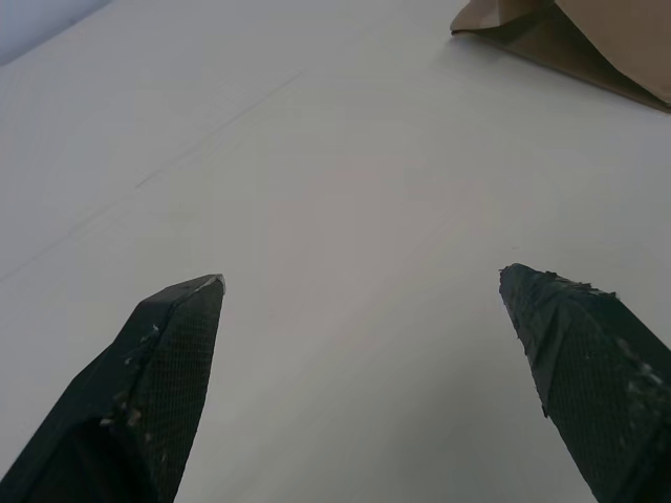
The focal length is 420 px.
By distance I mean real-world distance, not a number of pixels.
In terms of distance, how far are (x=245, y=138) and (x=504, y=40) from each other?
19.0 centimetres

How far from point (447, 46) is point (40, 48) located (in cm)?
53.2

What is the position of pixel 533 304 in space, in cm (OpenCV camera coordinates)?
(4.2, 1.1, 8.8)

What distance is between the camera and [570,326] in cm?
7.4

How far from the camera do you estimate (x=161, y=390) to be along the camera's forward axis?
66 millimetres

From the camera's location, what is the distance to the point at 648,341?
0.207ft

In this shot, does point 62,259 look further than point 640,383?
Yes

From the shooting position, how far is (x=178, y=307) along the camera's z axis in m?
0.073

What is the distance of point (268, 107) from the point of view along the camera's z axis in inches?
12.41

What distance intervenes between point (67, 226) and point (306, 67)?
0.218 metres

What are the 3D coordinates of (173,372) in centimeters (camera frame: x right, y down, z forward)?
(-2.8, 2.0, 7.0)

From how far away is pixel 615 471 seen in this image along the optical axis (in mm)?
64

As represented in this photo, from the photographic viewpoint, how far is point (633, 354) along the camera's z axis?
0.061 meters

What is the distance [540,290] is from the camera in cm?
8.5

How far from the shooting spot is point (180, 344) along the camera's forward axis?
73mm

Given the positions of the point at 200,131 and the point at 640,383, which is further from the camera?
the point at 200,131

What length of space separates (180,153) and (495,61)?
23.2 cm

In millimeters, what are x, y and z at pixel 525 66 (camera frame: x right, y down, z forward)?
(123, -121, 265)

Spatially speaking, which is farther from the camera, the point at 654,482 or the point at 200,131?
the point at 200,131

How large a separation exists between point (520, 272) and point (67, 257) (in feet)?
0.939
